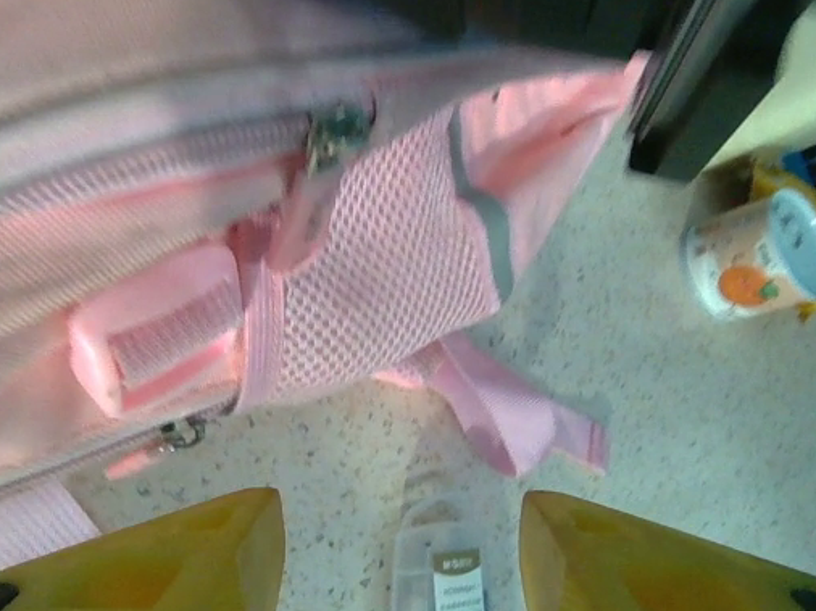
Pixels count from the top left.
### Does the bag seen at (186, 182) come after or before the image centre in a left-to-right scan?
before

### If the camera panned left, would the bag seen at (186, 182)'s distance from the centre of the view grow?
no

